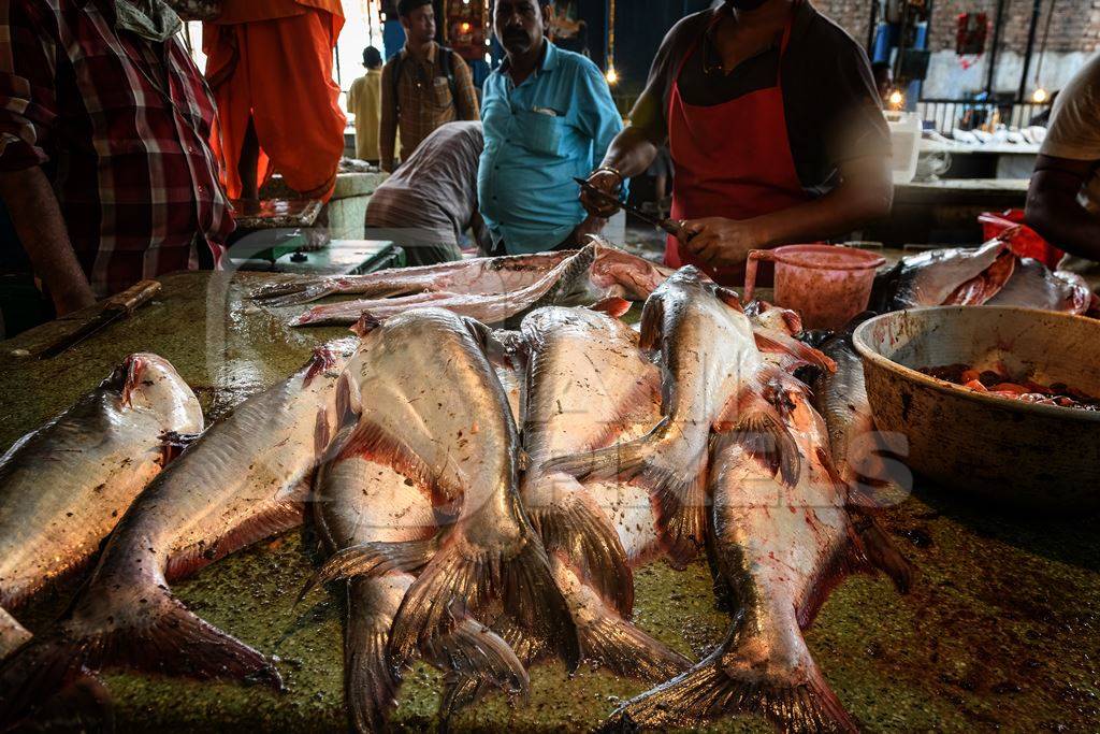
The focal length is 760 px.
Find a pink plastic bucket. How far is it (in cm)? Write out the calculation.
Pixel: (819, 281)
Endpoints: (744, 272), (870, 287)
Size in pixels = sqrt((870 - 744)^2 + (287 - 272)^2) = 127 px
Physical size ≈ 20.3 cm
Depth = focal length * physical size / size in pixels = 760 * 20.3 / 127 = 121.5 cm
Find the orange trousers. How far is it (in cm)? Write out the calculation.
Pixel: (277, 99)
Endpoints: (264, 19), (304, 196)
Size in pixels = sqrt((304 - 264)^2 + (196 - 19)^2) = 181 px
Physical size ≈ 49.5 cm
Depth = focal length * physical size / size in pixels = 760 * 49.5 / 181 = 207.8 cm
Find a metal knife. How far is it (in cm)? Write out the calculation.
Pixel: (105, 316)
Endpoints: (40, 359), (158, 282)
Size in pixels = sqrt((158 - 40)^2 + (359 - 282)^2) = 141 px
Physical size ≈ 24.7 cm
Depth = focal length * physical size / size in pixels = 760 * 24.7 / 141 = 133.1 cm
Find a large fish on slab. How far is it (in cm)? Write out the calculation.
Pixel: (498, 307)
Endpoints: (290, 324), (663, 271)
Size in pixels = sqrt((663 - 290)^2 + (324 - 271)^2) = 377 px
Physical size ≈ 67.7 cm
Depth = focal length * physical size / size in pixels = 760 * 67.7 / 377 = 136.5 cm
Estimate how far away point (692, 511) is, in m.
0.81
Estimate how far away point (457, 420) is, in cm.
81.6
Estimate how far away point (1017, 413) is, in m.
0.74
